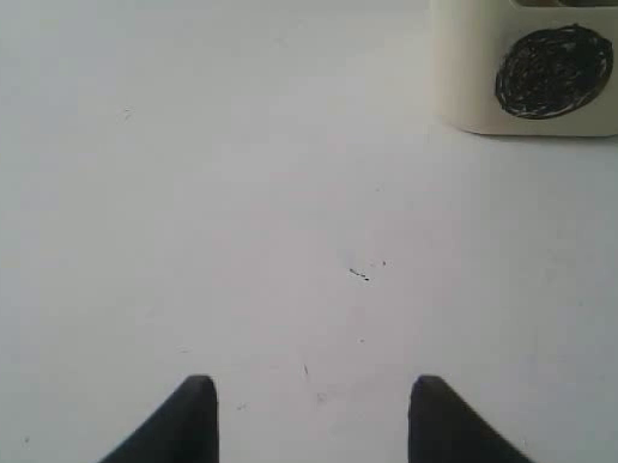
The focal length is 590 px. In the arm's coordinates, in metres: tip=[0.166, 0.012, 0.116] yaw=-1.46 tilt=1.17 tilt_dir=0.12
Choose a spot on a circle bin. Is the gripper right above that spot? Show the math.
Circle bin: pixel (553, 72)
Going straight down, the gripper lands: below the picture
Gap right in the picture ≈ 0.150 m
Gap up in the picture ≈ 0.282 m
Picture right, in the arm's axes = (cos(yaw), sin(yaw)) = (cos(-1.46), sin(-1.46)) = (0.111, -0.994)
Picture up, in the arm's axes = (-sin(yaw), cos(yaw)) = (0.994, 0.111)
Move = gap right × picture right + gap up × picture up = 0.150 × (0.111, -0.994) + 0.282 × (0.994, 0.111) = (0.297, -0.118) m
Goal = tip + move = (0.166, 0.012) + (0.297, -0.118) = (0.463, -0.106) m
Length of the move = √(0.297² + (-0.118)²) = 0.320 m
Lined up (within 0.02 m)? 0.320 ≥ 0.02, so no
